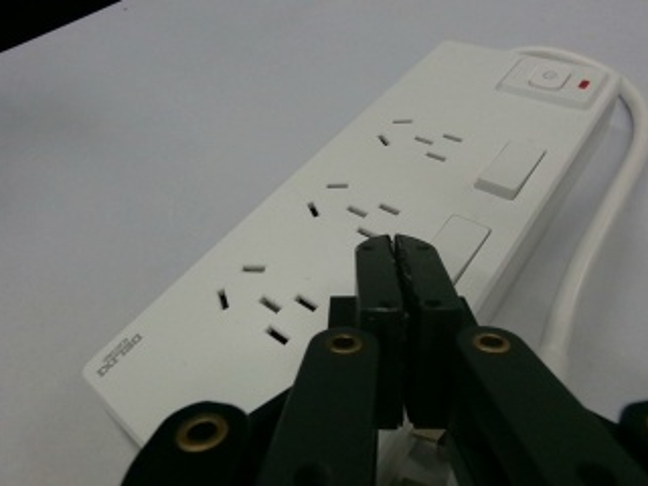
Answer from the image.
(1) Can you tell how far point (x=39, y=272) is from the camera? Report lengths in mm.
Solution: ~197 millimeters
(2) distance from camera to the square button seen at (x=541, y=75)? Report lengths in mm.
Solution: ~179 millimeters
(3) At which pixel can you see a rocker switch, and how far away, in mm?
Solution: (x=462, y=244), 132 millimeters
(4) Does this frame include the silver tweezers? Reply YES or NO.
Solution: NO
